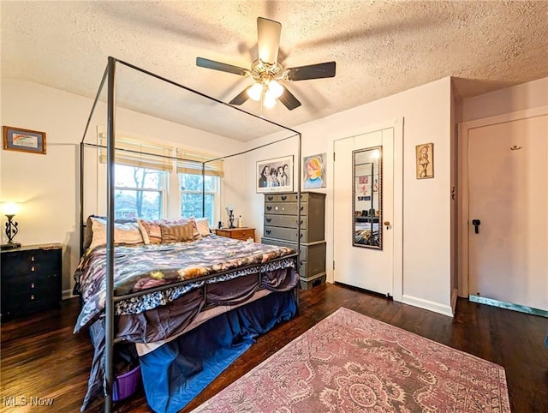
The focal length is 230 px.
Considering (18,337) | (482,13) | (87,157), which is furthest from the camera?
(87,157)

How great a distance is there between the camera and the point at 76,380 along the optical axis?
5.23 feet

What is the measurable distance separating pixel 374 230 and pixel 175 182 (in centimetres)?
339

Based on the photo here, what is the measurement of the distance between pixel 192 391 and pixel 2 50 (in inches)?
137

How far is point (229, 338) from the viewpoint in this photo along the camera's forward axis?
194cm

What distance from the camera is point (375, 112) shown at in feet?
10.7

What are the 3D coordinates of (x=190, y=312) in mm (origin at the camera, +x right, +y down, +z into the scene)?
(-602, 763, 1647)

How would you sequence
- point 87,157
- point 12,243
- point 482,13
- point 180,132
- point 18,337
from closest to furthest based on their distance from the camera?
point 482,13 → point 18,337 → point 12,243 → point 87,157 → point 180,132

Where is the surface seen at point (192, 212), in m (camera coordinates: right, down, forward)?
(-1.58, 0.12, 4.40)

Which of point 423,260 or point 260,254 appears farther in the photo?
point 423,260

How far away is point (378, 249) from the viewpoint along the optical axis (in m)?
3.25

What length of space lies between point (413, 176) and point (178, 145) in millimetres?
3776

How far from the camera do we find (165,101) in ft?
10.7

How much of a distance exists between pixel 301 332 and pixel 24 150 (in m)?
3.84

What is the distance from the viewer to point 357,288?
3447 millimetres

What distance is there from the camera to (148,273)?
153 centimetres

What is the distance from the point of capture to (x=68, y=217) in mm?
3055

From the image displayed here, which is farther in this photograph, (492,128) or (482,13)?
(492,128)

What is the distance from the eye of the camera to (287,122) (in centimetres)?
409

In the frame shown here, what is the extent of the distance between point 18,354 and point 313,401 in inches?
92.5

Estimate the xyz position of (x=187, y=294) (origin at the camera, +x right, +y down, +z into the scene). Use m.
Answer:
(-0.64, 0.64, 1.67)

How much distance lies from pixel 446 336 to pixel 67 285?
176 inches
